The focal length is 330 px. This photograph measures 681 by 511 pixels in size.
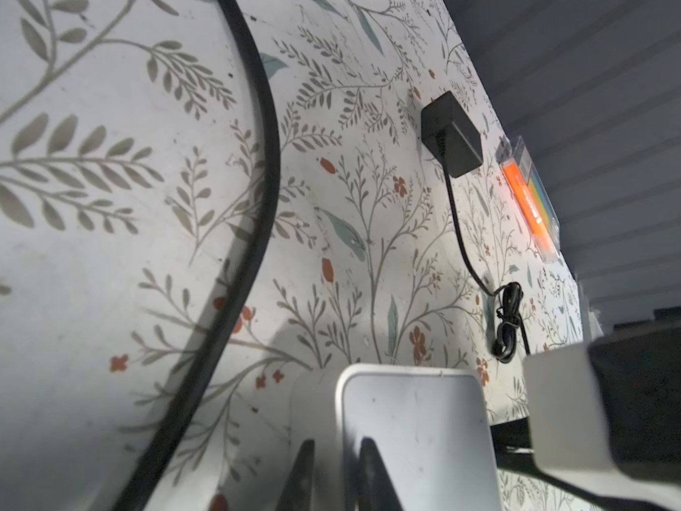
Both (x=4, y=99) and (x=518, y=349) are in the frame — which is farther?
(x=518, y=349)

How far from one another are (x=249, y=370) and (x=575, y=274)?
0.654 m

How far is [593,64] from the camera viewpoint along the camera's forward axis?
43.5 centimetres

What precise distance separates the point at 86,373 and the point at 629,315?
768mm

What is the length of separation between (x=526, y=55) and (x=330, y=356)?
0.504 m

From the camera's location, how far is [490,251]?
29.8 centimetres

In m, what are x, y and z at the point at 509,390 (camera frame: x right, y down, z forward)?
(0.124, 0.093, 0.242)

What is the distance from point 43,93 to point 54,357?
6.2 cm

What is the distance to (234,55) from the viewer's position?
0.138m

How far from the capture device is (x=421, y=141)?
0.255 meters

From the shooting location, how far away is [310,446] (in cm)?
8.7

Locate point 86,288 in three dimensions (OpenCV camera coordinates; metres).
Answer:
(-0.061, 0.008, 0.080)

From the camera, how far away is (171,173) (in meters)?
0.104

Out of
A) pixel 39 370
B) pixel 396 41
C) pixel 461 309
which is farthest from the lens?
pixel 396 41

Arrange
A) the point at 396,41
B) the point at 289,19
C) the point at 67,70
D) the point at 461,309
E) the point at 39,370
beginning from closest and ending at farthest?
1. the point at 39,370
2. the point at 67,70
3. the point at 289,19
4. the point at 461,309
5. the point at 396,41

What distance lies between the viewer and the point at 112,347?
0.262 feet

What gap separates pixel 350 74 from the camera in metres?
0.205

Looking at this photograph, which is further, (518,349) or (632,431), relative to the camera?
(518,349)

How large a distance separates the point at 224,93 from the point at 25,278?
87mm

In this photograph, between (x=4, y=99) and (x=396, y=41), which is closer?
(x=4, y=99)

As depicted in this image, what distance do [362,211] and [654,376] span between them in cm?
12.4

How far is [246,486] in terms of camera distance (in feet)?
0.304

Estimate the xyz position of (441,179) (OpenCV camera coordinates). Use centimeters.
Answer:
(7.8, -5.4, 26.1)
